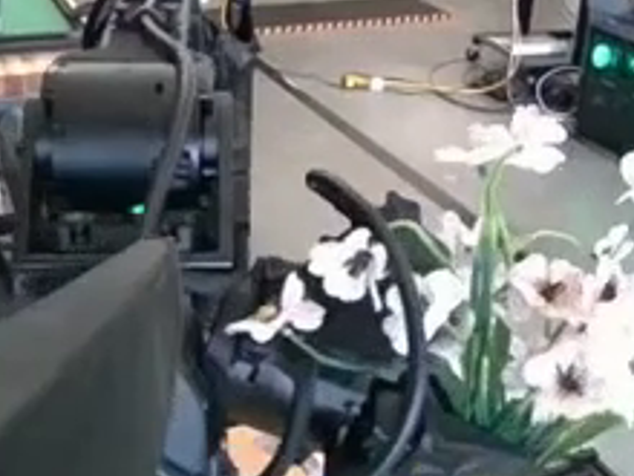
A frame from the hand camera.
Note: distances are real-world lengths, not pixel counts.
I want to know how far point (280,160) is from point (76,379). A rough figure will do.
Straight line: 11 feet.
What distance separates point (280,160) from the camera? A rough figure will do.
It's roughly 11 feet from the lens.
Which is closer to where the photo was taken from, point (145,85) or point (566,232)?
That's point (145,85).
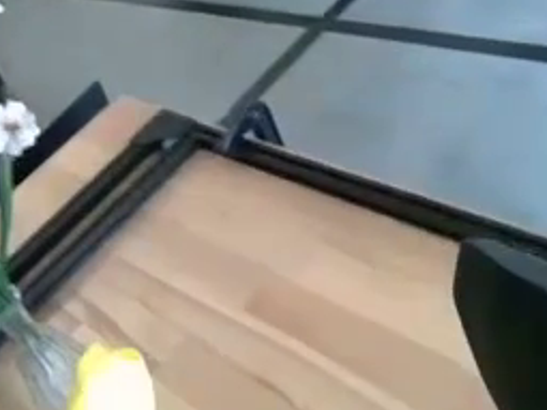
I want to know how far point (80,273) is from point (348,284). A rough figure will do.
Straight line: 1 foot.
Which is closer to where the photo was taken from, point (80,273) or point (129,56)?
That's point (80,273).
